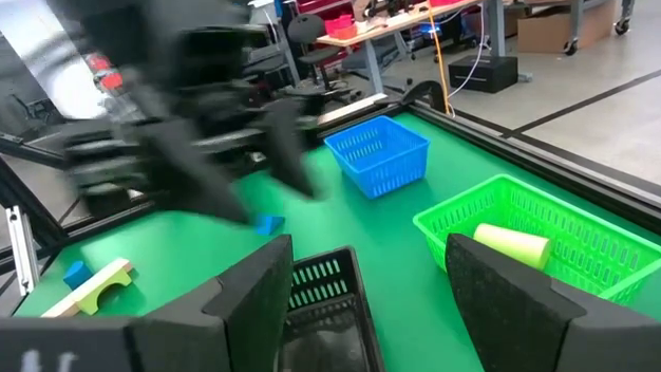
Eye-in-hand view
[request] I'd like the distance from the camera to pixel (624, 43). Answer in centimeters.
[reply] 264.3 cm
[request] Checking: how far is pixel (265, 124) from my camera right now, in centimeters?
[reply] 24.2 cm
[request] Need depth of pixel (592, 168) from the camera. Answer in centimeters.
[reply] 159.2 cm
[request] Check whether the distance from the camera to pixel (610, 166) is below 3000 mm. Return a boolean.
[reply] True
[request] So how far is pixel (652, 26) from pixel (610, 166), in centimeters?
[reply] 217.2 cm
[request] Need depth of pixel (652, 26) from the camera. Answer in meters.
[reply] 2.763 m
